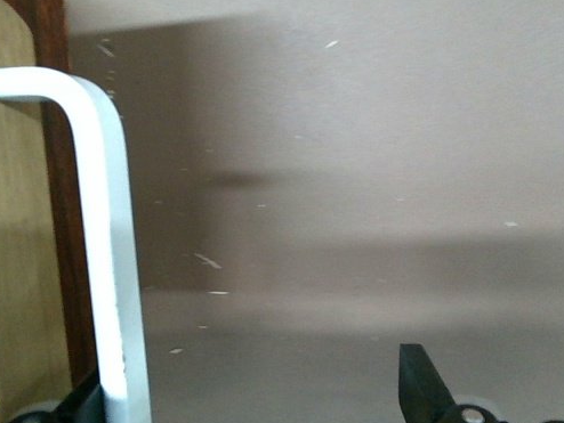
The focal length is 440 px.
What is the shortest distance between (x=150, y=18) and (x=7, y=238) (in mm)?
180

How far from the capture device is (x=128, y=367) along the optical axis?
0.394ft

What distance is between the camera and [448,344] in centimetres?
25.5

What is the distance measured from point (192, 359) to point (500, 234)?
20.2 centimetres

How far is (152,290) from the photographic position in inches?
11.25

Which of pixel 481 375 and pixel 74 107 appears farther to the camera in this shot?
pixel 481 375

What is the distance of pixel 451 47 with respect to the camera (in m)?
0.231

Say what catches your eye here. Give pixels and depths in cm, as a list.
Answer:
- handle (115, 263): 11.5 cm

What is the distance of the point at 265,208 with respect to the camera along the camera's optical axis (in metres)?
0.264

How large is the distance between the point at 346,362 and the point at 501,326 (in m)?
0.092

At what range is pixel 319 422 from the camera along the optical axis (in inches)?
10.94

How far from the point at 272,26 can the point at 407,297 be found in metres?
0.173

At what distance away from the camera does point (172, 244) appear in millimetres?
279

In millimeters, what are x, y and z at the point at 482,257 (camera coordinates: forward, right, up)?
(244, 113, -26)

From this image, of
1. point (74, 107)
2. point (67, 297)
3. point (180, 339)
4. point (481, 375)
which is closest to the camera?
point (74, 107)

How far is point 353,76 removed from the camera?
243 mm

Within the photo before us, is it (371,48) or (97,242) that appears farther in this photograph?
(371,48)

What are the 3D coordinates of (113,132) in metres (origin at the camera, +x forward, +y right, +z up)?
(0.115, -0.043, 0.020)
